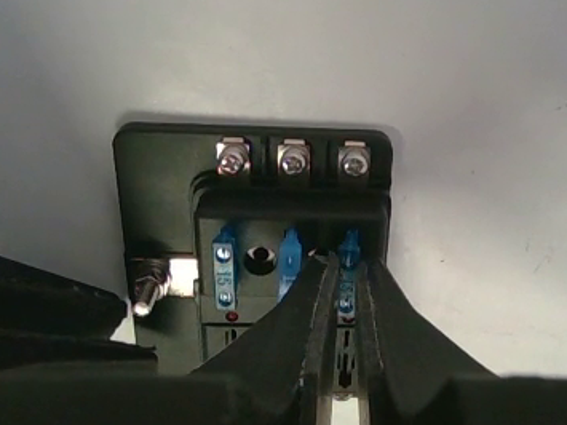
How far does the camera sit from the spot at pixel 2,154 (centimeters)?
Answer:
About 17.3 cm.
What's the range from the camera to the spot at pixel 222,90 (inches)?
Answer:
About 6.3 in.
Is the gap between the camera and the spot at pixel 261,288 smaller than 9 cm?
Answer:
Nope.
